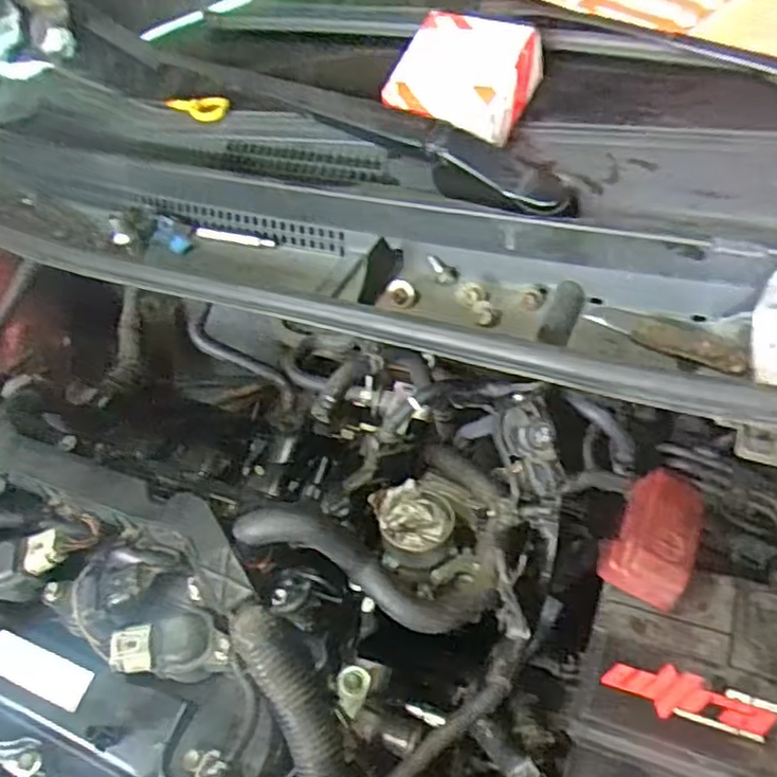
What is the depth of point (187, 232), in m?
0.594
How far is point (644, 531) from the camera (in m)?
0.414
